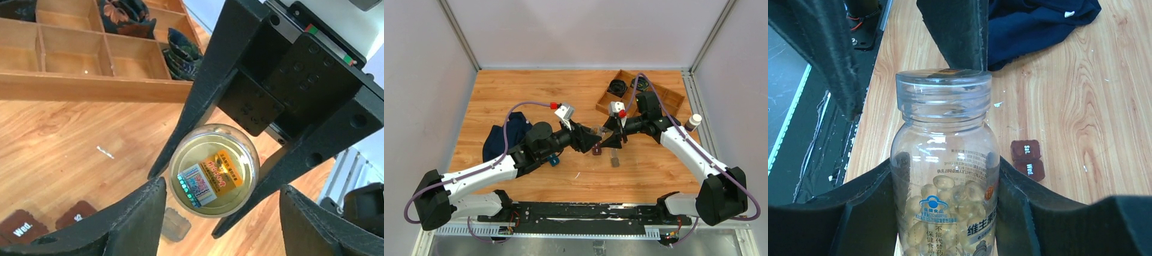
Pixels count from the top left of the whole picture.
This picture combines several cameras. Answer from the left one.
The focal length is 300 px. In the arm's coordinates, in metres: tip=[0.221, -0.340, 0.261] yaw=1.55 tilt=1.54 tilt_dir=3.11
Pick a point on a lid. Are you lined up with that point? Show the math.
Lid: at (215, 169)
Spot straight below the gripper: (221, 188)
Offset right in the picture ≈ -0.010 m
Offset up in the picture ≈ 0.000 m
Picture right, in the arm's axes = (cos(yaw), sin(yaw)) = (cos(1.55), sin(1.55)) = (0.021, 1.000)
Picture up, in the arm's axes = (-sin(yaw), cos(yaw)) = (-1.000, 0.021)
Move = offset right × picture right + offset up × picture up = -0.010 × (0.021, 1.000) + 0.000 × (-1.000, 0.021) = (0.000, -0.010) m
New position = tip + move = (0.221, -0.340) + (0.000, -0.010) = (0.221, -0.350) m
Length of the move = √(0.000² + (-0.010)²) = 0.010 m
Lined up (within 0.02 m)? 0.010 < 0.02, so yes
